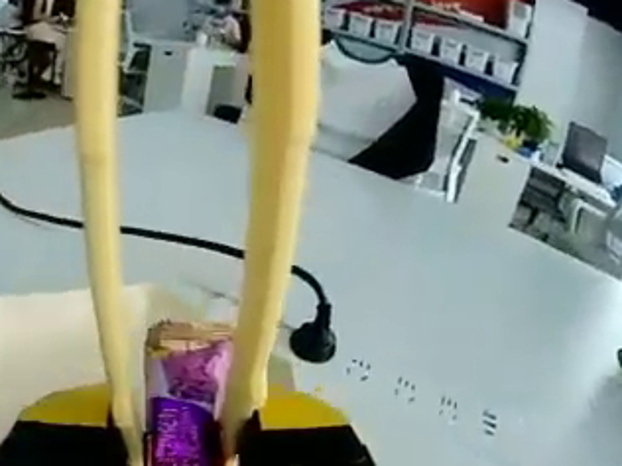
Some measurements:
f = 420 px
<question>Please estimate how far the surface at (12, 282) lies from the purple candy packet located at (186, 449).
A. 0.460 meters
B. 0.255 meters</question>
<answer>B</answer>
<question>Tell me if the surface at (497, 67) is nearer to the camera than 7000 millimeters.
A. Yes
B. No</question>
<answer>A</answer>
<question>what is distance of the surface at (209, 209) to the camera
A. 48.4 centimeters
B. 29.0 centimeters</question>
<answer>A</answer>
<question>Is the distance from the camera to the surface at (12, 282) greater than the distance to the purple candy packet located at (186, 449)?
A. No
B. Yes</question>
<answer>B</answer>
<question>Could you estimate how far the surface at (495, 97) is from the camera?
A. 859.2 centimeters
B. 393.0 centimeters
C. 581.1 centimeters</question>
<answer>B</answer>
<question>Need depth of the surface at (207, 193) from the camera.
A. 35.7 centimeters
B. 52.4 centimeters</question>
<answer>B</answer>
